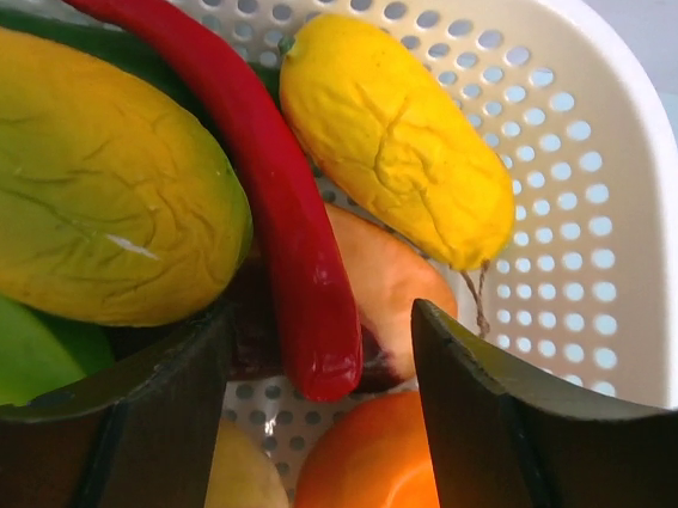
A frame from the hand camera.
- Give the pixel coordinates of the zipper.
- I can't tell, because I don't see any zipper.
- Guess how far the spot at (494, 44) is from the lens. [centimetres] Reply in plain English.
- The spot at (494, 44) has a depth from the camera of 16.1 cm.
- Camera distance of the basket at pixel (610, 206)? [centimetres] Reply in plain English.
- From where the picture was taken, the basket at pixel (610, 206) is about 16.3 cm away.
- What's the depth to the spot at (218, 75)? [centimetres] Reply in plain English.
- The spot at (218, 75) appears at a camera distance of 13.3 cm.
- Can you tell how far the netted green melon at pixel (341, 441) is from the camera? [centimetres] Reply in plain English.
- I can't spot any netted green melon.
